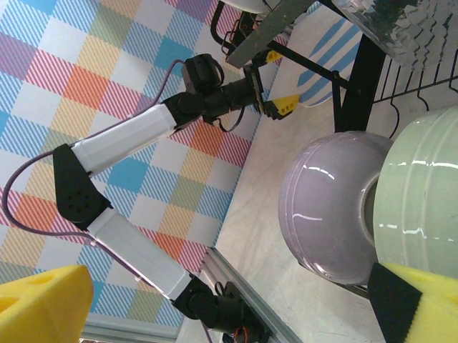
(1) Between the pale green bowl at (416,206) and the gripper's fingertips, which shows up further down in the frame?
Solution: The gripper's fingertips
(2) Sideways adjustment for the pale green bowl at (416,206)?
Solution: 4 inches right
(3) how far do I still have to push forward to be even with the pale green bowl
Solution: Approx. 2 inches
